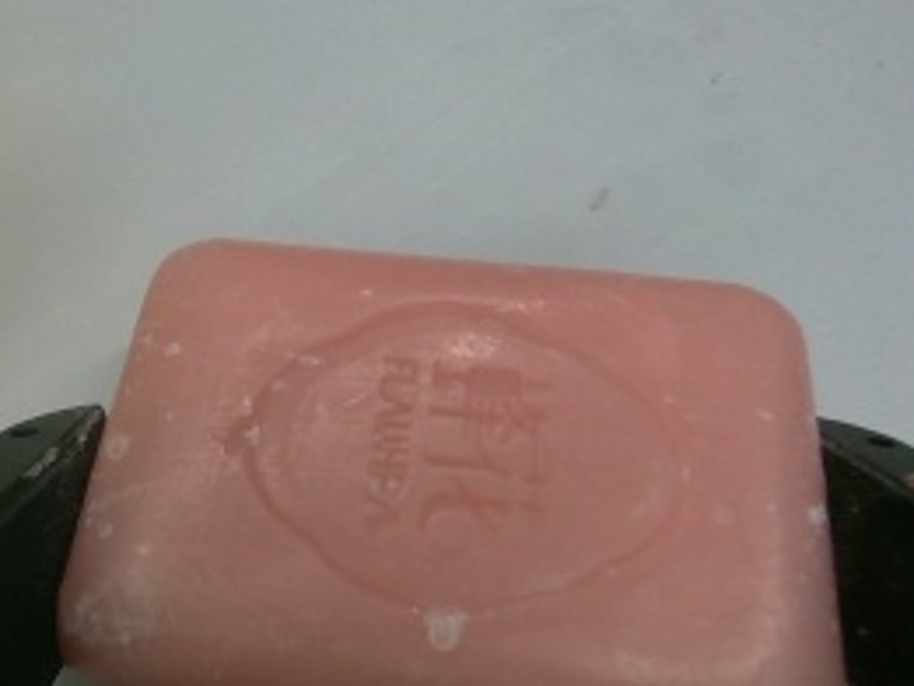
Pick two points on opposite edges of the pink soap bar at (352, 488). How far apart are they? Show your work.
True size ≈ 6.6 cm
Endpoints: (98, 462), (823, 538)
Size in the image = √((823 − 98)² + (538 − 462)²) = 729 px
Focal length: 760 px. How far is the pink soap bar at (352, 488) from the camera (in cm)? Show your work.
Distance = focal length × true size ÷ size in the image = 760 × 6.6 ÷ 729 = 6.9 cm
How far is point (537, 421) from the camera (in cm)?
7.5
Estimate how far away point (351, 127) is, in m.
0.13
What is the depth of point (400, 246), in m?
0.12
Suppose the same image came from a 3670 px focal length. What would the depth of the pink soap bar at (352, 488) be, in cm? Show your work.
Distance = focal length × true size ÷ size in the image = 3670 × 6.6 ÷ 729 = 33.2 cm
